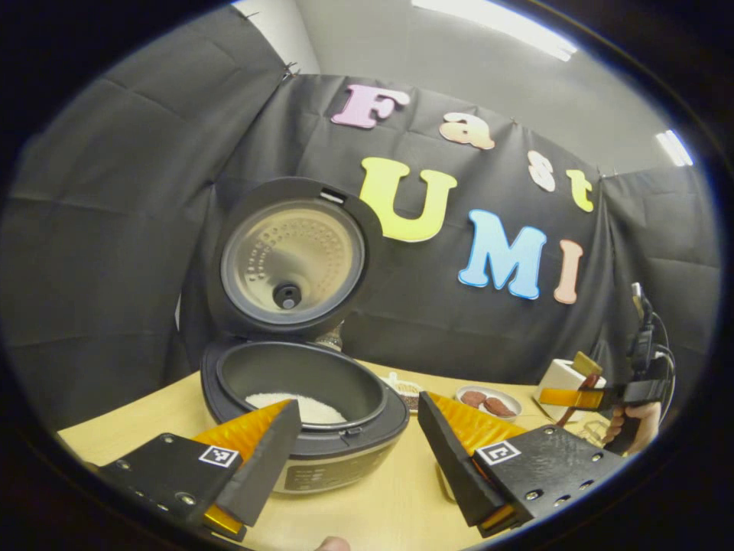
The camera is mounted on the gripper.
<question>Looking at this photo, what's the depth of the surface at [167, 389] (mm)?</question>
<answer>The surface at [167, 389] sits about 302mm away.</answer>
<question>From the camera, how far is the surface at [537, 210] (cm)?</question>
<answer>I'd say 87.8cm.</answer>
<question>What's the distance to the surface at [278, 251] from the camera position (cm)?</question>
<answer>I'd estimate 34.1cm.</answer>
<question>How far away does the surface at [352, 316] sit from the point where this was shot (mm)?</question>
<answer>852mm from the camera.</answer>
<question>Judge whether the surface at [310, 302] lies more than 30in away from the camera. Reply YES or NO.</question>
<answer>NO</answer>
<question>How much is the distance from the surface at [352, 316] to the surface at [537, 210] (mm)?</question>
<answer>About 966mm, straight-line.</answer>
